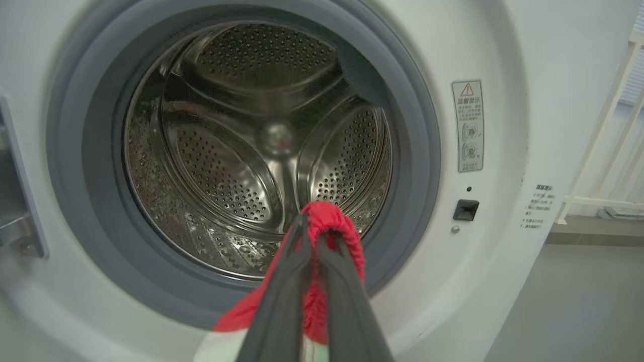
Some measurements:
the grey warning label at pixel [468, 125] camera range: 20 cm
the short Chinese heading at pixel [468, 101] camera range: 20 cm
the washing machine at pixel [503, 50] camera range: 18 cm
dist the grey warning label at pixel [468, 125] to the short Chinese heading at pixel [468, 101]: 2 cm
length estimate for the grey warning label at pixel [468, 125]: 8 cm
